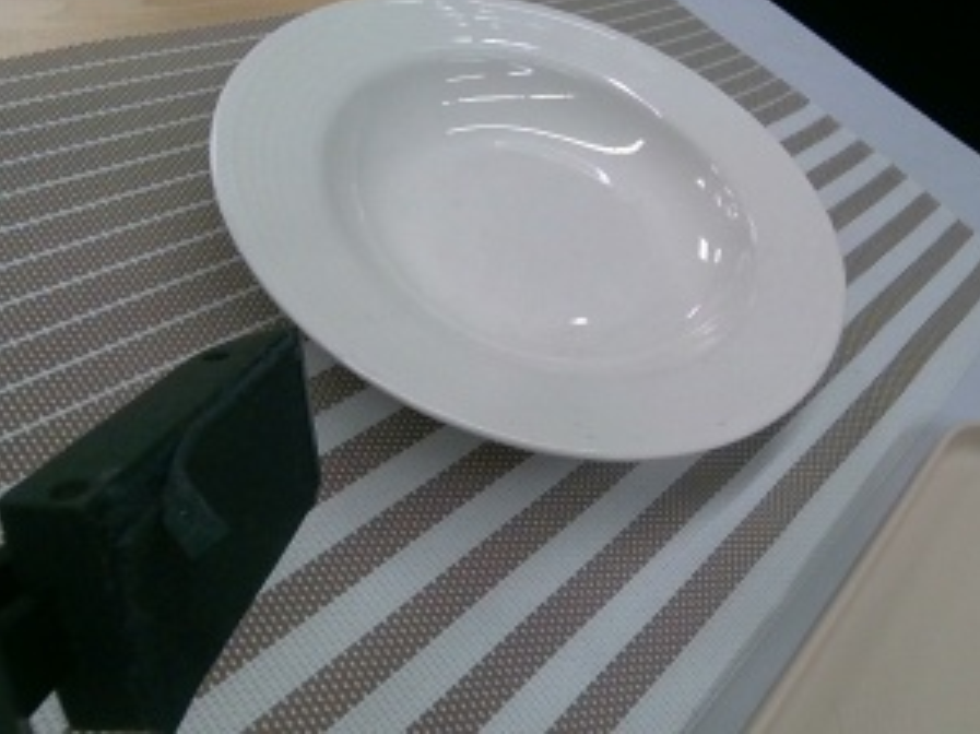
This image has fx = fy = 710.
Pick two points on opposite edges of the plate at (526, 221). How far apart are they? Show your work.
True size ≈ 20.3 cm
Edges: (213, 120), (838, 329)
Size in pixels = √((838 - 213)² + (329 - 120)²) = 659 px
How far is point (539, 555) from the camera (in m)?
0.196
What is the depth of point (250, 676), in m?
0.158
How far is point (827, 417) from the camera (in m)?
0.262
